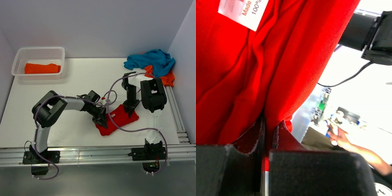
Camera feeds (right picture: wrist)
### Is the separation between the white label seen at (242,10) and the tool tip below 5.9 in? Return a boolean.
True

